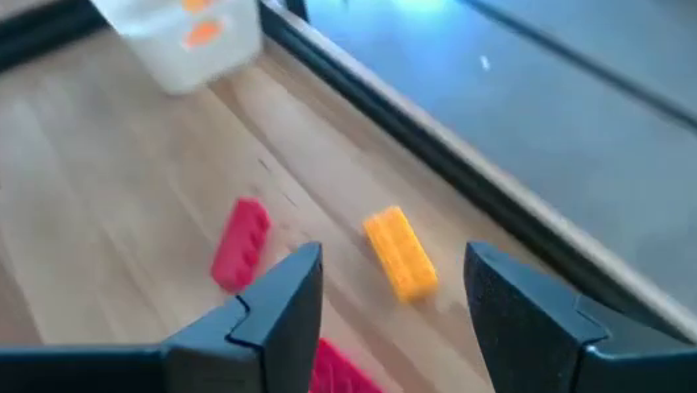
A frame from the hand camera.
Query: Distance to the spot at (472, 137) exceeds distance to the spot at (401, 156) by how much? Report lengths in cm.
Result: 105.7 cm.
Query: Distance to the spot at (569, 147) exceeds distance to the spot at (20, 65) by how much? Report lengths in cm.
Result: 90.2 cm.
Query: Distance to the spot at (461, 13) exceeds distance to the spot at (369, 310) by how much? Report lengths in cm.
Result: 151.1 cm.
Query: How far is the spot at (253, 263) from me, looking through this camera? Report lengths in cm.
Result: 32.4 cm.
Query: How far does the spot at (461, 13) sit from the spot at (401, 156)? Report lengths in cm.
Result: 168.4 cm.
